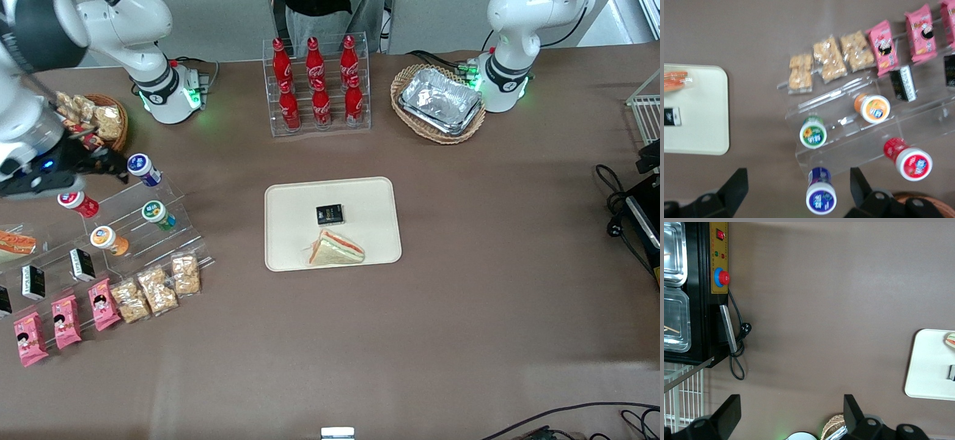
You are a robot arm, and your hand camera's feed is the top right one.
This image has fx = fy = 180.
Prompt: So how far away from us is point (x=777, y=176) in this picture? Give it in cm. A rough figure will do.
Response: Maybe 56 cm.

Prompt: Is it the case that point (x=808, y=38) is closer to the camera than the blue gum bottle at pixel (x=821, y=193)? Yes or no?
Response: No

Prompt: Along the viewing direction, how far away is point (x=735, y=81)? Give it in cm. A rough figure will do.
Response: Close to 52 cm.

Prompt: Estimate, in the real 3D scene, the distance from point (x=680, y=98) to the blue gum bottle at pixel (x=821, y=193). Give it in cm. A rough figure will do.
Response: Approximately 50 cm.

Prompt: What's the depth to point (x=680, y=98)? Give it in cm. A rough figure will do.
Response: 52 cm, roughly.

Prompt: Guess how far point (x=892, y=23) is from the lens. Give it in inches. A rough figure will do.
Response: Close to 19 in.

